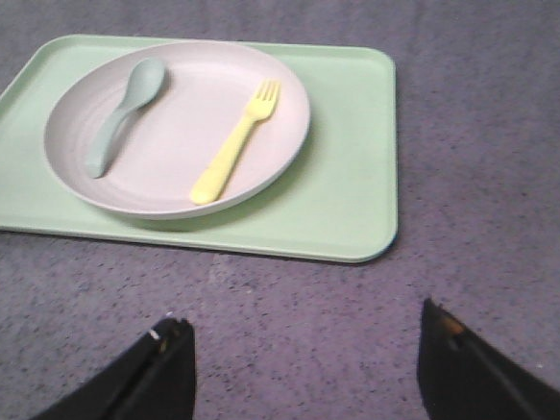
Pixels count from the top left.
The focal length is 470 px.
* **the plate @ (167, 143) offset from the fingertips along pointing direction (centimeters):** 31.9
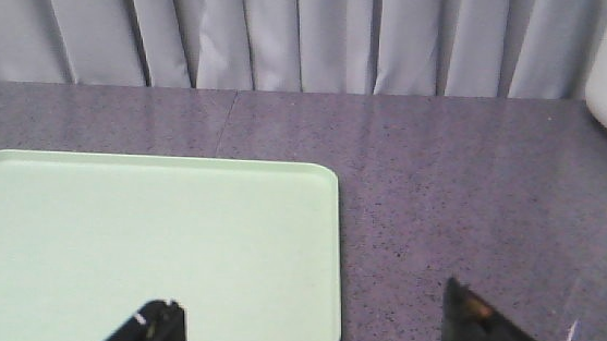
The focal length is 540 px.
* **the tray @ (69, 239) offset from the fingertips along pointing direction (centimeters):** 31.1
